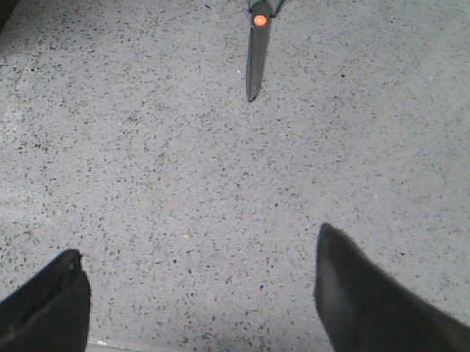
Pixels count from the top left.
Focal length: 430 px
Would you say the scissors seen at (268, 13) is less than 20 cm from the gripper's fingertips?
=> no
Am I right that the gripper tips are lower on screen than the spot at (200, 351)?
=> no
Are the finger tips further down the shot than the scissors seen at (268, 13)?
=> yes
